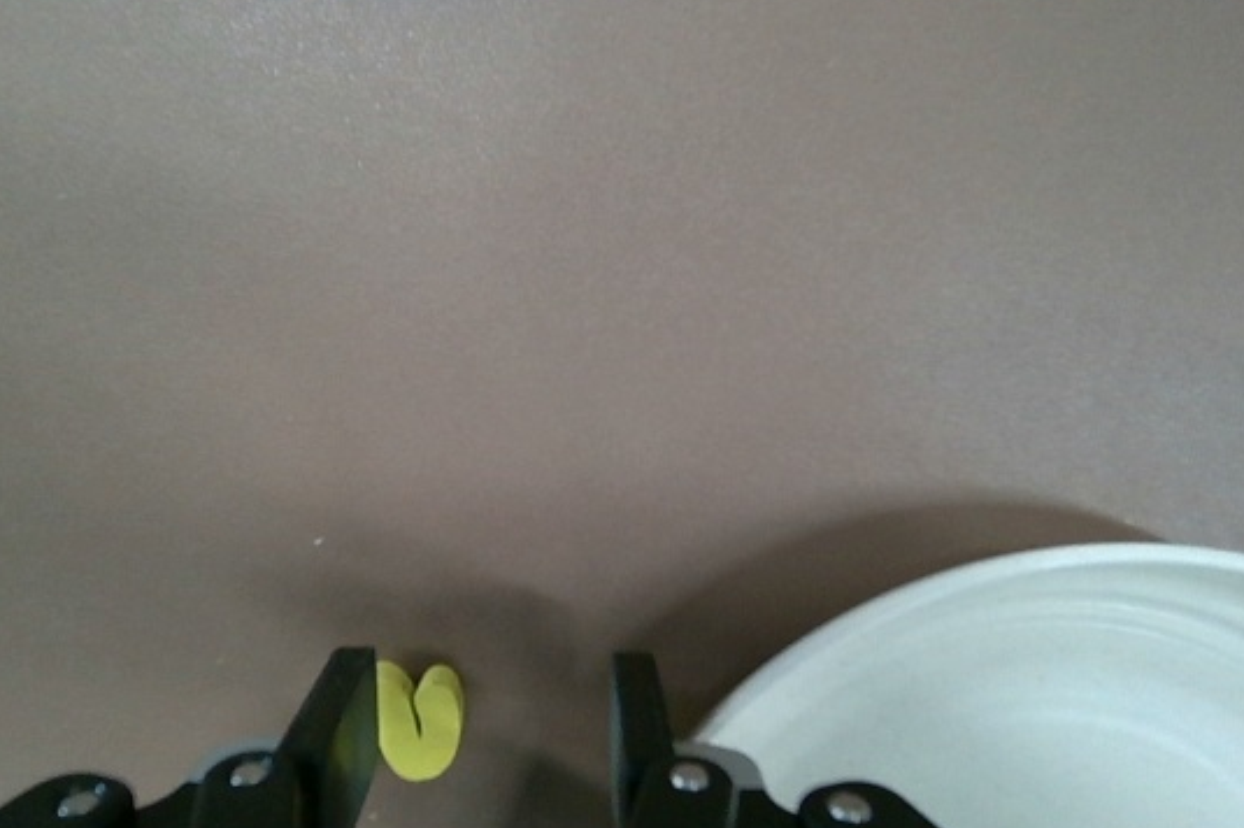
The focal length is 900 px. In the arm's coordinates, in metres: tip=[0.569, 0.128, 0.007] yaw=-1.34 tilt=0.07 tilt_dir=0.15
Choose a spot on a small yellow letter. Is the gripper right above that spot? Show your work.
Small yellow letter: at (417, 719)
Spot straight below the gripper: (500, 679)
Error right in the image: about -0.016 m
Error up in the image: about -0.006 m
Image right, in the arm's axes = (cos(yaw), sin(yaw)) = (cos(-1.34), sin(-1.34)) = (0.229, -0.973)
Image up, in the arm's axes = (-sin(yaw), cos(yaw)) = (0.973, 0.229)
Move = error right * image right + error up * image up = -0.016 * (0.229, -0.973) + (-0.006) * (0.973, 0.229) = (-0.010, 0.014) m
New position = tip + move = (0.569, 0.128) + (-0.010, 0.014) = (0.559, 0.142) m
Distance to move = sqrt((-0.010)^2 + 0.014^2) = 0.017 m
Lined up (within 0.02 m)? 0.017 < 0.02, so yes
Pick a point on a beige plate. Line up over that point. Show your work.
Beige plate: at (1017, 726)
Spot straight below the gripper: (500, 679)
Error right in the image: about 0.101 m
Error up in the image: about -0.009 m
Image right, in the arm's axes = (cos(yaw), sin(yaw)) = (cos(-1.34), sin(-1.34)) = (0.229, -0.973)
Image up, in the arm's axes = (-sin(yaw), cos(yaw)) = (0.973, 0.229)
Move = error right * image right + error up * image up = 0.101 * (0.229, -0.973) + (-0.009) * (0.973, 0.229) = (0.014, -0.100) m
New position = tip + move = (0.569, 0.128) + (0.014, -0.100) = (0.583, 0.028) m
Distance to move = sqrt(0.014^2 + (-0.100)^2) = 0.101 m
Lined up before moving (within 0.02 m)? 0.101 >= 0.02, so no
